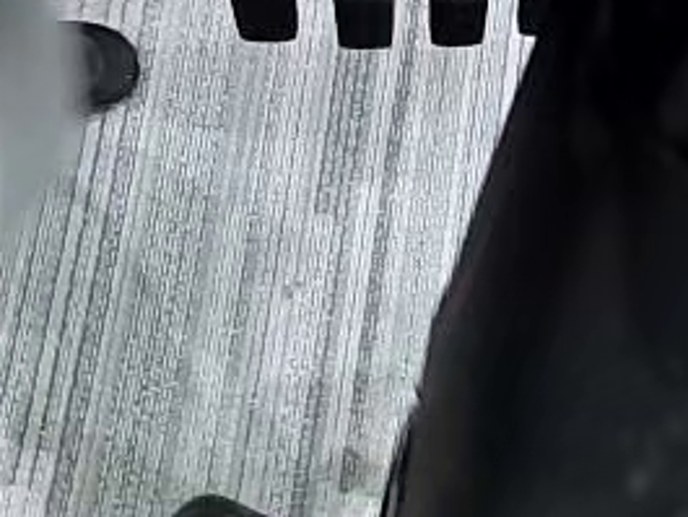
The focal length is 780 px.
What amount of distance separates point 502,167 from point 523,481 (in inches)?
0.96

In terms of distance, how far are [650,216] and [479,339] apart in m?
0.02

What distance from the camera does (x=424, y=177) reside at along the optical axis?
0.64 meters

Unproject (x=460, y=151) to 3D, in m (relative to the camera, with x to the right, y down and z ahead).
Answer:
(0.097, -0.088, 0.635)

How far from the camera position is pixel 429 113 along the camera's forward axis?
636 mm

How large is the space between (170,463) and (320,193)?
236 millimetres

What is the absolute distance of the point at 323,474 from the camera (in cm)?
64.0

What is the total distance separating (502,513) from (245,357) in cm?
58.7

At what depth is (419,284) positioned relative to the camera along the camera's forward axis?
2.090 ft

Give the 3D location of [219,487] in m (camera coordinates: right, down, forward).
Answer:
(-0.092, 0.172, 0.645)

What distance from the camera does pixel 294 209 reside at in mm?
640

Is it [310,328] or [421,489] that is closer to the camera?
[421,489]

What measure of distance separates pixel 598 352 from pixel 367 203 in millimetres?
587

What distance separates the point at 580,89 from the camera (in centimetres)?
4.9

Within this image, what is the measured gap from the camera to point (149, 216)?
2.119 ft

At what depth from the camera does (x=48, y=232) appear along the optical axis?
0.65 metres

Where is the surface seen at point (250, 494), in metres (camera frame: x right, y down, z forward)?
(-0.068, 0.178, 0.643)

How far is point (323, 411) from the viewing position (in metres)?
0.64

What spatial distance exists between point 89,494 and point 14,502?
2.21 inches
